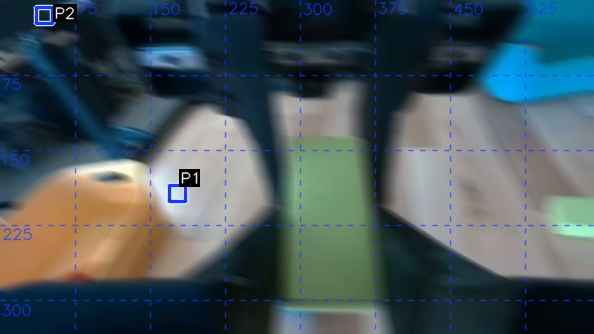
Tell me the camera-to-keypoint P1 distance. 409 mm
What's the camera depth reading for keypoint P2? 3011 mm
